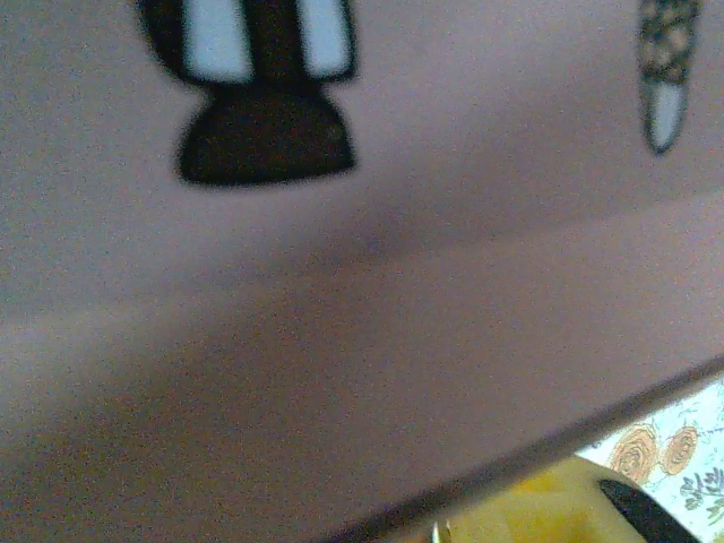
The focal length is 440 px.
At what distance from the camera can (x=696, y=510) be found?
23.8 centimetres

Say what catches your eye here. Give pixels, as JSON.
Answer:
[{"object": "pink box", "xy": [339, 294]}]

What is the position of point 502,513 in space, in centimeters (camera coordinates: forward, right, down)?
(5.9, 1.8, 3.2)

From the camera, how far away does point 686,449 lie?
22.0 cm

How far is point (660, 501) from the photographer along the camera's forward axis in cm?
21.8

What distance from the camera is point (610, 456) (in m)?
0.189

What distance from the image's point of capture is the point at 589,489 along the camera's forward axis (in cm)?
6.1

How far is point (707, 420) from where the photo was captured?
0.224m

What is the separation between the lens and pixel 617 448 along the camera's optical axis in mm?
190

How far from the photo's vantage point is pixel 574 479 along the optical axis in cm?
6.3

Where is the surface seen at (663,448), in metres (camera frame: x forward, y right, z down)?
(0.209, 0.142, 0.084)
